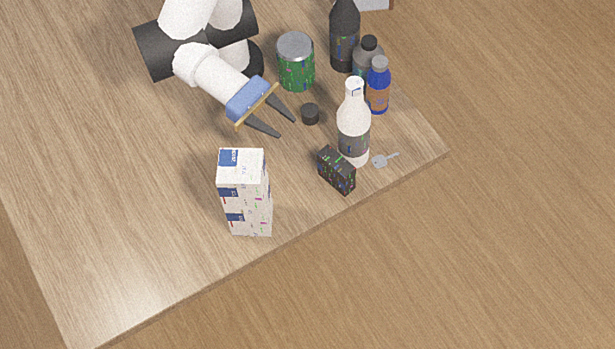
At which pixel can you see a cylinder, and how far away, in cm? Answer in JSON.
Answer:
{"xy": [310, 114], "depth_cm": 142.7}

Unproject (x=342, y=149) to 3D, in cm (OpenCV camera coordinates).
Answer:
(6.3, -4.5, 135.9)

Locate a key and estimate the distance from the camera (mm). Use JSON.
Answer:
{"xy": [382, 160], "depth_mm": 1404}

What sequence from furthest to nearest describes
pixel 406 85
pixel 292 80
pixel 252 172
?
pixel 406 85 → pixel 292 80 → pixel 252 172

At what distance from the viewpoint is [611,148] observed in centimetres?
236.6

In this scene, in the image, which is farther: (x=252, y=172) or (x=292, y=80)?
(x=292, y=80)

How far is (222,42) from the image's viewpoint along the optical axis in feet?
4.487

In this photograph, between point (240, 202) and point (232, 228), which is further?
point (232, 228)

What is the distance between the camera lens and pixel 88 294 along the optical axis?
130.2 cm

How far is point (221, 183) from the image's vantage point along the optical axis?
3.834 ft

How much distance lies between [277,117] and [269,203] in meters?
0.229

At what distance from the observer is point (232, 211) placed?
4.115ft

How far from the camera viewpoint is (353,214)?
2291mm

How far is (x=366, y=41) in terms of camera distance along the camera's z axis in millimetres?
1381

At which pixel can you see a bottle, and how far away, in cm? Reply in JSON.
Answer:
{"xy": [354, 123], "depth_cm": 127.3}

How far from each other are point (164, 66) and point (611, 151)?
167.1 cm

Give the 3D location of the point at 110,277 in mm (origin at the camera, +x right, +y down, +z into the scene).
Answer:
(-349, 183, 1315)

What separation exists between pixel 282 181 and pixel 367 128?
203mm

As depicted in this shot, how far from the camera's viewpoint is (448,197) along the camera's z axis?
230.6 cm

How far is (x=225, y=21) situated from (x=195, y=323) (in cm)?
110.0
